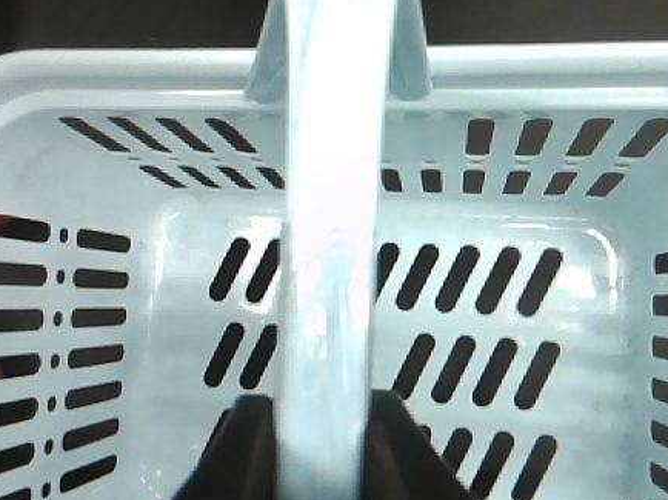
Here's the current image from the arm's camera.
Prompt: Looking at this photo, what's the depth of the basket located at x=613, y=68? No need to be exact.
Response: about 20 centimeters

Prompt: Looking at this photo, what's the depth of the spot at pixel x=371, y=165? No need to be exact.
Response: about 10 centimeters

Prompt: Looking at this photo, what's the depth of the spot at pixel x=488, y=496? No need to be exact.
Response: about 33 centimeters

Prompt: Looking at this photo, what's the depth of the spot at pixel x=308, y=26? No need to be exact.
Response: about 11 centimeters

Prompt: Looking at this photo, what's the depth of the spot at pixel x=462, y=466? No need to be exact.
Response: about 33 centimeters

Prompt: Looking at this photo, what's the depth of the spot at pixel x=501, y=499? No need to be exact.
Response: about 33 centimeters

